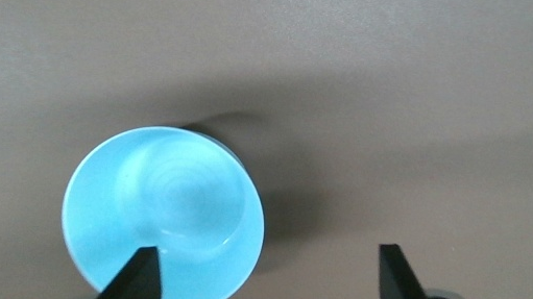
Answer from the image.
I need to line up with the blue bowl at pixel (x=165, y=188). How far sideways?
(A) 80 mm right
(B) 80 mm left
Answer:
B
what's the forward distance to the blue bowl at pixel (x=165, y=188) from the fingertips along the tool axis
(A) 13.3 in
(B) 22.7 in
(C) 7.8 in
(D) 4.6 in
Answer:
D
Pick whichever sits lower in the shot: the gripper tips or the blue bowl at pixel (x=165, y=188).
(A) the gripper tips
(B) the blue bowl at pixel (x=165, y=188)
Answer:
A
